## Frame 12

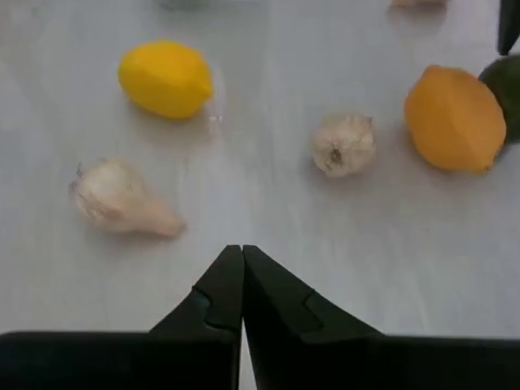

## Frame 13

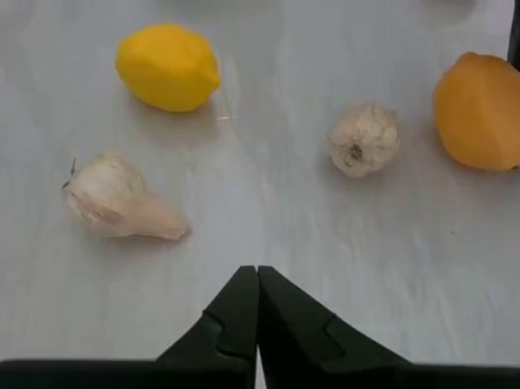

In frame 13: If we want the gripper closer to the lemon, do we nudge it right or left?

Left

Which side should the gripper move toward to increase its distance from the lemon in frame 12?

Right

